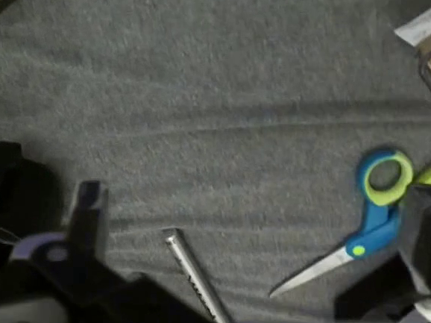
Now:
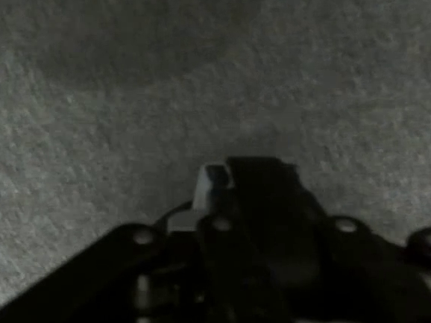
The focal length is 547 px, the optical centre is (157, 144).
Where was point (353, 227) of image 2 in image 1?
on the gripper
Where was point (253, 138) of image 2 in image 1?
[66, 144]
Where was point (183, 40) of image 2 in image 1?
[34, 98]
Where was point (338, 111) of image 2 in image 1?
[103, 137]
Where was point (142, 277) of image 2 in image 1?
on the gripper
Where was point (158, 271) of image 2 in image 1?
on the gripper
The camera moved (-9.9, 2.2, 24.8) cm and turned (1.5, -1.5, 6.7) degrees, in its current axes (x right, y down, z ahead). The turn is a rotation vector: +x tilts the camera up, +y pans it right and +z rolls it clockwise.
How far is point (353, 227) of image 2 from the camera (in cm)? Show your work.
In image 1: it moves with the camera, so can't triangulate
Depth by eye ≈ 12.7 cm
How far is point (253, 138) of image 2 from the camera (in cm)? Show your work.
In image 1: (66, 144)
Lens distortion: small
With the camera's turn undone = (66, 144) rotated by (-1.5, 1.5, -6.7) degrees = (82, 168)
Disparity in x = 82 - 253 = -171 px
Pixels from centre = 82 - 157 = -75 px
Depth = (focal length × move right - pixels from centre × move ahead) / disparity = (547 × (-9.9) - (-75) × 24.8) / (-171) = (-5415.3 - (-1860)) / (-171) = -3555.3 / (-171) = 20.8 cm
